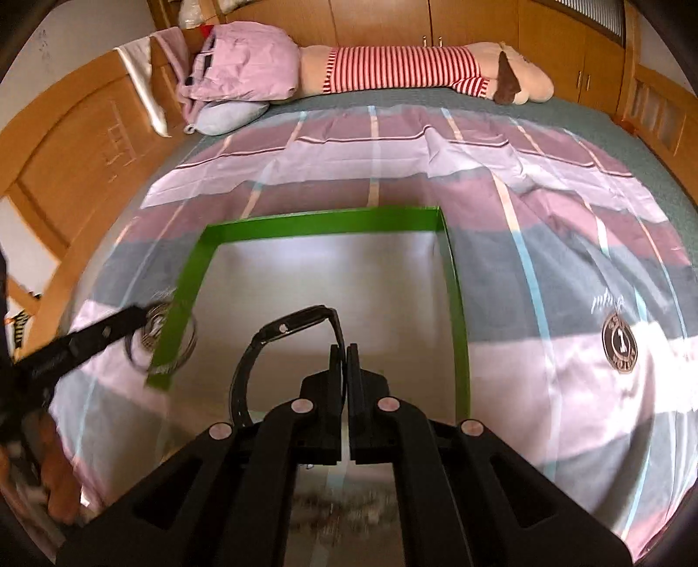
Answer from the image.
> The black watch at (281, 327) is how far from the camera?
The depth is 15.7 centimeters.
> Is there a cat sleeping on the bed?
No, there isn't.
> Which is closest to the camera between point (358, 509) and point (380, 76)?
Point (358, 509) is in front.
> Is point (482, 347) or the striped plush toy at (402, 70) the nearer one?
Point (482, 347) is closest.
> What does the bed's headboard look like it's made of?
It looks like it's made of wood.
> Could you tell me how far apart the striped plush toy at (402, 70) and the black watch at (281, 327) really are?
That's roughly 89.9 centimeters.
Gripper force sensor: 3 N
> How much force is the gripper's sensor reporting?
The gripper's force sensor reads 3 N.
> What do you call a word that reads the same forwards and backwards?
It's called a palindrome.
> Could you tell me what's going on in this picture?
A black gripper is holding a dark wristband over a white tray with a green rim, which sits on a bed with a striped, patterned cover and a long plush toy at the far end.
